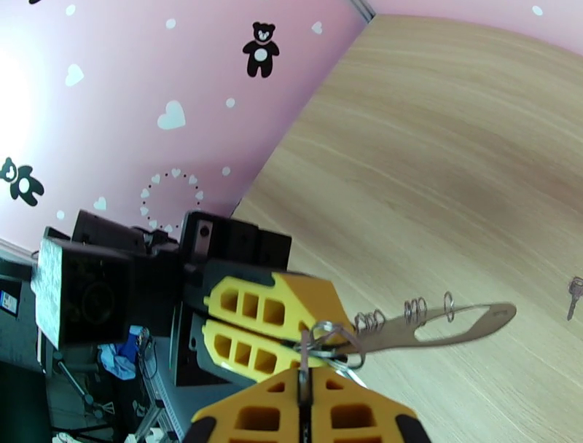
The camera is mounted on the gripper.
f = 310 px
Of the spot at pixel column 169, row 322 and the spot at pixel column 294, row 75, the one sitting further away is the spot at pixel column 294, row 75.
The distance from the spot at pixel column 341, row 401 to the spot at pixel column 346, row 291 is 41.1 cm.
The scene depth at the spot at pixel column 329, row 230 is 53.6 cm.
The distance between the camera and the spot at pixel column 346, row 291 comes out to 47.2 cm.
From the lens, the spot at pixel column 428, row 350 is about 35.8 cm away.
